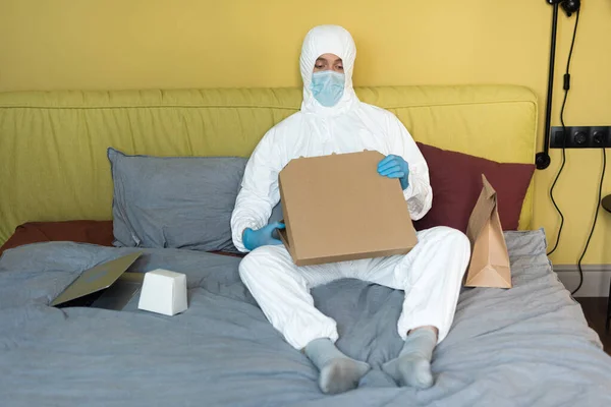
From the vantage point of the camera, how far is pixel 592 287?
107 inches

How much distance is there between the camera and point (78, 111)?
2.35 metres

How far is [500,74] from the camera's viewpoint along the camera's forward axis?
252cm

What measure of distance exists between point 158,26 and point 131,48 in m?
0.13

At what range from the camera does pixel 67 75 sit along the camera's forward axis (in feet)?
8.20

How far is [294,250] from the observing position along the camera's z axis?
1.71 meters

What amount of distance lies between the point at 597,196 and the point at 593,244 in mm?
199

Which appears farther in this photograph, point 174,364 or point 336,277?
point 336,277

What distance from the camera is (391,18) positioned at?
2.47 metres

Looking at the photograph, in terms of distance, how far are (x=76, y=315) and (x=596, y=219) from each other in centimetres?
197

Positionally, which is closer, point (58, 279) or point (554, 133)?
point (58, 279)

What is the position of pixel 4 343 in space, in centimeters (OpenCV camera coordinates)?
(-70, 32, 157)

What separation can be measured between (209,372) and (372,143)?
38.1 inches

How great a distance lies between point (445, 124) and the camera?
2387mm

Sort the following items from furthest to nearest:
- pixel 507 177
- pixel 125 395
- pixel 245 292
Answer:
pixel 507 177
pixel 245 292
pixel 125 395

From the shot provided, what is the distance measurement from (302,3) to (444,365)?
148 cm

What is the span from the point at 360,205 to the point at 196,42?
3.51 ft

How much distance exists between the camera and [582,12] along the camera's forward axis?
245 centimetres

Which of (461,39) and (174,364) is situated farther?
(461,39)

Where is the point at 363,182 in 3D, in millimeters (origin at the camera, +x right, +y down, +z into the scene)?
(154, -56, 1813)

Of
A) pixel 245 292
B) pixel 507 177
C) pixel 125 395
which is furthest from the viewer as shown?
pixel 507 177

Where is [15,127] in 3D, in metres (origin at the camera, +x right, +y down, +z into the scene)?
(-1.00, -0.26, 2.34)

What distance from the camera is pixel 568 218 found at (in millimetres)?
2652
